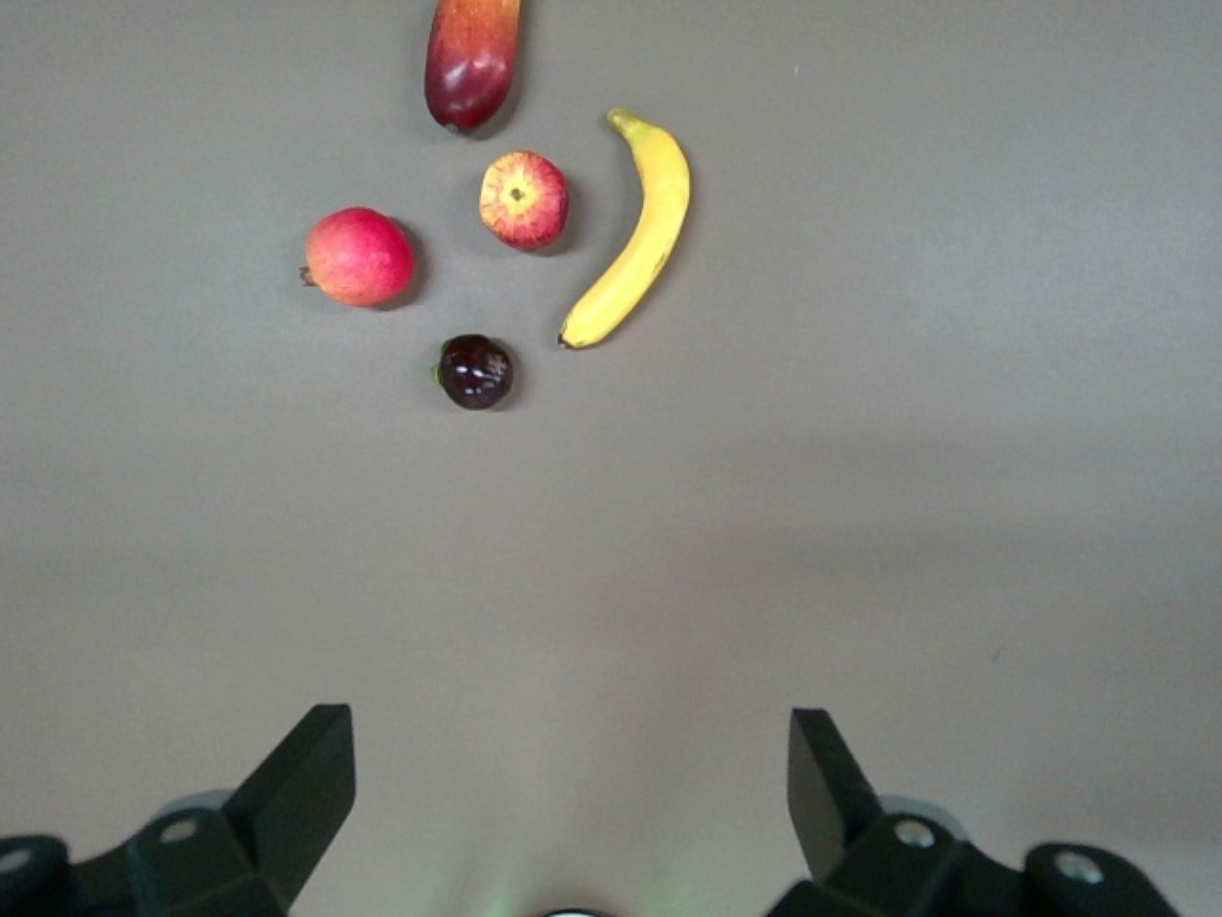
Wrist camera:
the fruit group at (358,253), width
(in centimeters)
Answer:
8.0 cm
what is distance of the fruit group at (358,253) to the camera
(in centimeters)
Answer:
55.5 cm
